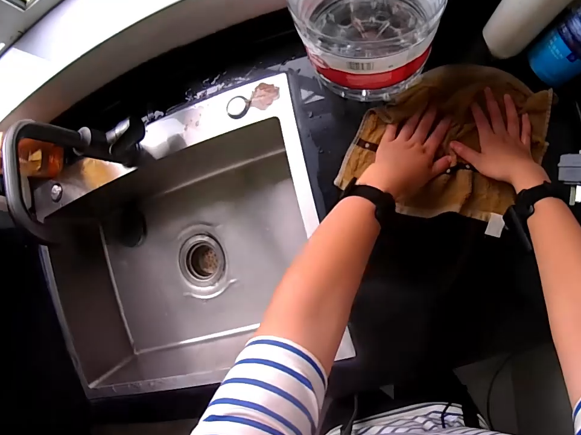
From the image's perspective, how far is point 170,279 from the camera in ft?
2.61

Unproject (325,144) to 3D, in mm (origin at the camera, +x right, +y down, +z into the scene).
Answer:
(48, -107, 541)

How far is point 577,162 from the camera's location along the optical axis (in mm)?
280

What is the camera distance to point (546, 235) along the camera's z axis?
1.064 feet

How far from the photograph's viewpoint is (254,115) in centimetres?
56.1

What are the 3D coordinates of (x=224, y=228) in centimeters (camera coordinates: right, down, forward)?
(-14.1, 2.2, 78.9)

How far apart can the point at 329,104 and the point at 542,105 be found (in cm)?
32.4

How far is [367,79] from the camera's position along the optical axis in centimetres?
41.1

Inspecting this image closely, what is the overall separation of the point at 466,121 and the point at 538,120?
0.12m

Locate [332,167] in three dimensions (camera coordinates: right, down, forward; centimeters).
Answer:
(5.9, -7.3, 53.8)

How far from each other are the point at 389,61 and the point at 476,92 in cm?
19.6

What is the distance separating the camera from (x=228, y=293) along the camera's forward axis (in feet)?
2.54

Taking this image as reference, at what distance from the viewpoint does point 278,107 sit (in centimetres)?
55.2

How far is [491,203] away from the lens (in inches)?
18.99

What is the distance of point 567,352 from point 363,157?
0.37 meters

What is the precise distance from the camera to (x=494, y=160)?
44.8 centimetres
